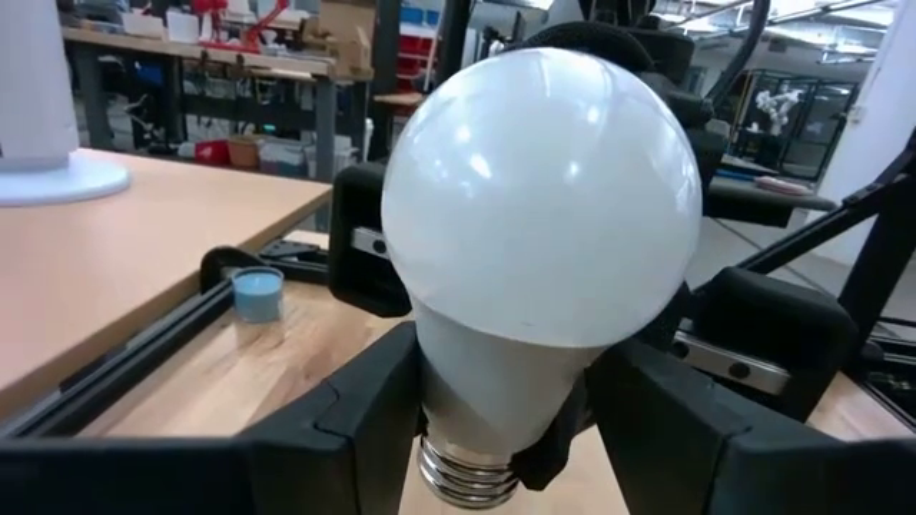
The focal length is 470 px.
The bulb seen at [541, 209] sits 5.0 cm from the gripper's fingertips.
